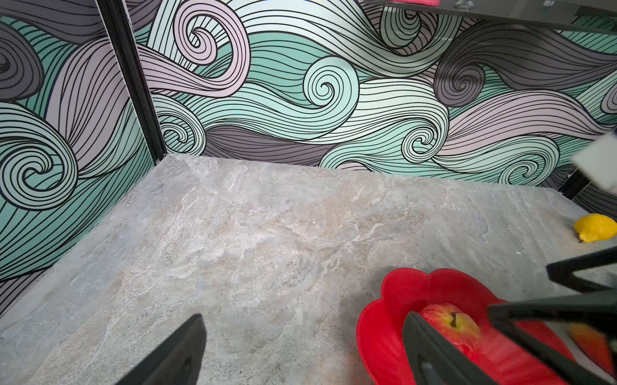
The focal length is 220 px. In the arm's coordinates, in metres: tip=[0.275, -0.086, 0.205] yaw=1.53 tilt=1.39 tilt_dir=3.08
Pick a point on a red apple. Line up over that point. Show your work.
Red apple: at (447, 325)
Going straight down, the gripper lands: below the image
Gap right in the image ≈ 0.175 m
Gap up in the image ≈ 0.064 m
Image right, in the arm's axes = (cos(yaw), sin(yaw)) = (cos(1.53), sin(1.53)) = (0.041, 0.999)
Image up, in the arm's axes = (-sin(yaw), cos(yaw)) = (-0.999, 0.041)
Move = gap right * image right + gap up * image up = 0.175 * (0.041, 0.999) + 0.064 * (-0.999, 0.041) = (-0.057, 0.177) m
New position = tip + move = (0.275, -0.086) + (-0.057, 0.177) = (0.218, 0.091) m
Distance to move = sqrt((-0.057)^2 + 0.177^2) = 0.186 m
Lined up to begin with (within 0.02 m)? 0.186 >= 0.02, so no
